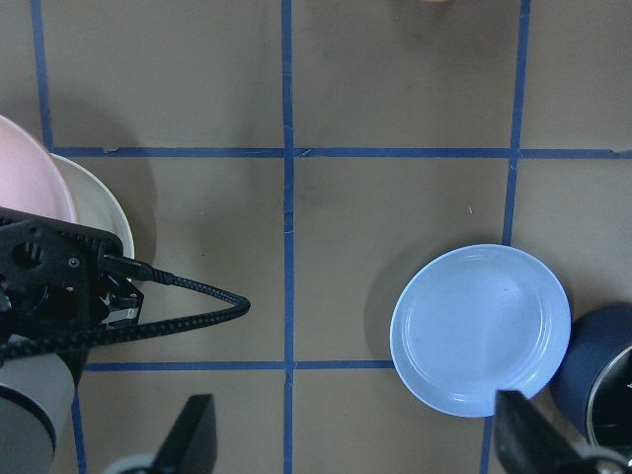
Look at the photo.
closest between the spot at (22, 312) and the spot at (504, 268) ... the spot at (22, 312)
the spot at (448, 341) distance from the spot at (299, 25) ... 37.3 cm
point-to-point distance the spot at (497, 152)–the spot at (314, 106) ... 19.8 cm
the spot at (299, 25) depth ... 45.5 cm
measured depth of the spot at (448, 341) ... 52.0 cm
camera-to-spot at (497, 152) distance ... 48.5 cm
